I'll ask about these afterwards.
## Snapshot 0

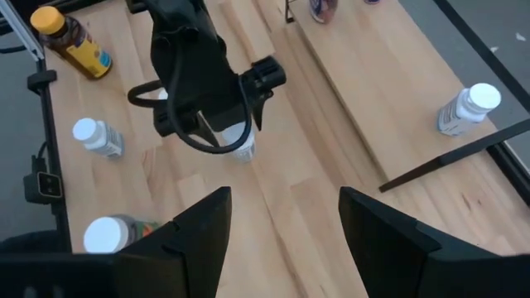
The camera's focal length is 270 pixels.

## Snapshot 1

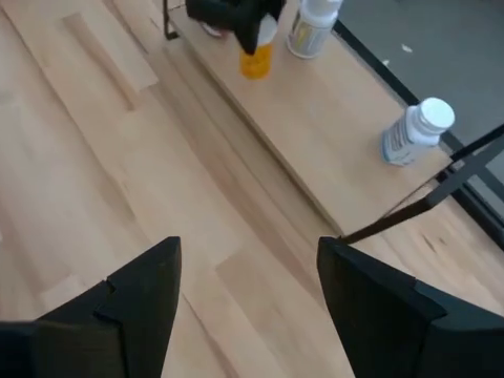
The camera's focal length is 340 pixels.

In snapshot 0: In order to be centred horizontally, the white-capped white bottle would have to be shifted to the left.
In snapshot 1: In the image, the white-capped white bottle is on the right.
